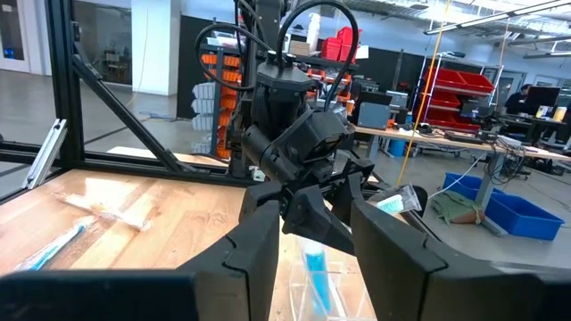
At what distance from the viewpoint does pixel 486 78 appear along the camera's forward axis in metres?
4.439

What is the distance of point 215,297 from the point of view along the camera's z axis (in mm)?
40

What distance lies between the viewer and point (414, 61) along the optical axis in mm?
4631

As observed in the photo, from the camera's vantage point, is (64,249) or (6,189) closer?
(64,249)

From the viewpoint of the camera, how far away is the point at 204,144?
2875mm

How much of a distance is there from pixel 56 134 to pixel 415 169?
12.691 feet

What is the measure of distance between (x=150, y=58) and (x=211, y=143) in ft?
9.367

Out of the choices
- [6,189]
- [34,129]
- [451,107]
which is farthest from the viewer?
[451,107]

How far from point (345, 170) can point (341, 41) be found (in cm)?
199.2

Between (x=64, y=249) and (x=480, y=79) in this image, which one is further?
(x=480, y=79)

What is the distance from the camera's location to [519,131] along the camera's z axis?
3627 millimetres

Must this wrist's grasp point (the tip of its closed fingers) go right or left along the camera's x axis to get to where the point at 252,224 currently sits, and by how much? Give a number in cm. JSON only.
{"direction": "left", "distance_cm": 2.0}

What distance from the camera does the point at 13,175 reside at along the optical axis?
55.9 centimetres

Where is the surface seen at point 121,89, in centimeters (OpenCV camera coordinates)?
(-274.7, -119.5, 471.8)

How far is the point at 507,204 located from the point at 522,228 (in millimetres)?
371

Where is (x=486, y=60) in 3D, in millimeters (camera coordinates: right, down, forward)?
(3402, -1731, 4835)

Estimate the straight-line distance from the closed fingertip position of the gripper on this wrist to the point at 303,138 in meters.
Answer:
0.194

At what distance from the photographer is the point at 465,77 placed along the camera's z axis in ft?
14.477

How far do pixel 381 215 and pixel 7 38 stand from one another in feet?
20.782

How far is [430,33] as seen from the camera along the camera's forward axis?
4611mm

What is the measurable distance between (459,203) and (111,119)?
4.213 m

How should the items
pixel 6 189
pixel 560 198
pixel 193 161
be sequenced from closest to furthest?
pixel 6 189 < pixel 193 161 < pixel 560 198

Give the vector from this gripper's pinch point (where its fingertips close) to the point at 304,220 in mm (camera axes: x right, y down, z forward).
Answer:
(7, 41, 178)

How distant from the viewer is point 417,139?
212.9 cm

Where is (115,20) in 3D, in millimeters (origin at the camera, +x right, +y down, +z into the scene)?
(-2732, -2252, 4507)

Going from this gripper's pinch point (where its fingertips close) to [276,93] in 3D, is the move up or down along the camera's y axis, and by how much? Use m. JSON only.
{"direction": "up", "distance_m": 0.092}

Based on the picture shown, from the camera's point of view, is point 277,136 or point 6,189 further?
point 6,189
